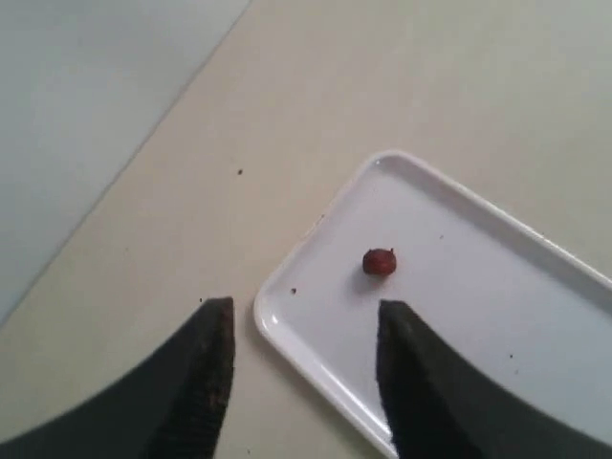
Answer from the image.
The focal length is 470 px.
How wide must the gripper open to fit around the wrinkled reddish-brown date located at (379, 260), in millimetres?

26 mm

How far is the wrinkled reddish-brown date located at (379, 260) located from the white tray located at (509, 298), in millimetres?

96 mm

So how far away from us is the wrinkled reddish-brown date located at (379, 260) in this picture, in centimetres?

35.6 cm

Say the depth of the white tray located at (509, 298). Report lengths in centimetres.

34.5 cm

